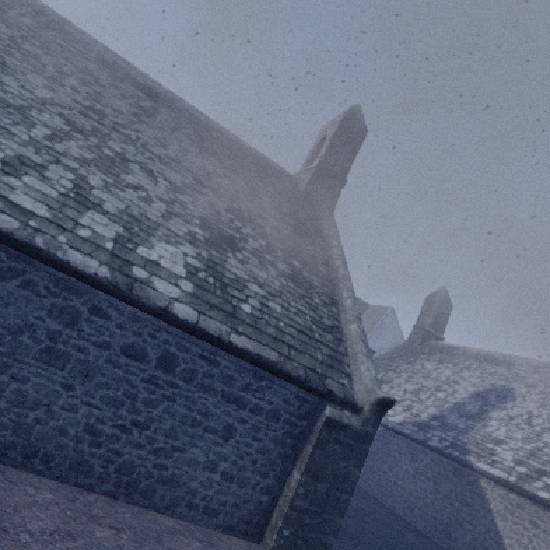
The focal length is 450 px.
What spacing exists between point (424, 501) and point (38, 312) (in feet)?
52.8

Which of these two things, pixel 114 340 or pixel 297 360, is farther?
pixel 297 360

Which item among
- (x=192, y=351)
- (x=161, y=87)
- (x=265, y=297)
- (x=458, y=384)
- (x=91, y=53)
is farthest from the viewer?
(x=458, y=384)

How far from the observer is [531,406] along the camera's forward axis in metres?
18.9

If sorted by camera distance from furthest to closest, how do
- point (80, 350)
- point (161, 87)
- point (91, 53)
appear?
point (161, 87) → point (91, 53) → point (80, 350)

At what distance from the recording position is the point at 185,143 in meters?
12.3

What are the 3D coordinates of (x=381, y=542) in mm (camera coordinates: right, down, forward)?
(2974, 7232, 12805)

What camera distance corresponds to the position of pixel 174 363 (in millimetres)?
7980

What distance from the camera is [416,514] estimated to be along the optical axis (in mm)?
17656

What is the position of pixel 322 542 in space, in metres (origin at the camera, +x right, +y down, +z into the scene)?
(0.92, 4.85, 8.70)

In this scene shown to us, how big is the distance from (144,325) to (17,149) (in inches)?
154

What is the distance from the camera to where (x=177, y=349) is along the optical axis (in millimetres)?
7997

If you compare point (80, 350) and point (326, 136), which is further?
point (326, 136)

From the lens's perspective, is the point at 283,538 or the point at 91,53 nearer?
the point at 283,538

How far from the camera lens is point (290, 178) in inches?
611

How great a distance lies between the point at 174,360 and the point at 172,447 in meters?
1.42

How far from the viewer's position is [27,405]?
718 centimetres

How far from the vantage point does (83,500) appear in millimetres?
7132

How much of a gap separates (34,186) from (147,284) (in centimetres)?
251

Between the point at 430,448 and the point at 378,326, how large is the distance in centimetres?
2023

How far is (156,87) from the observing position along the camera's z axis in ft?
45.7

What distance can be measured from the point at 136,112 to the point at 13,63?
2833mm

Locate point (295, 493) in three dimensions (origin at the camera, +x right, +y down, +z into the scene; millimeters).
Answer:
(424, 3878, 8483)
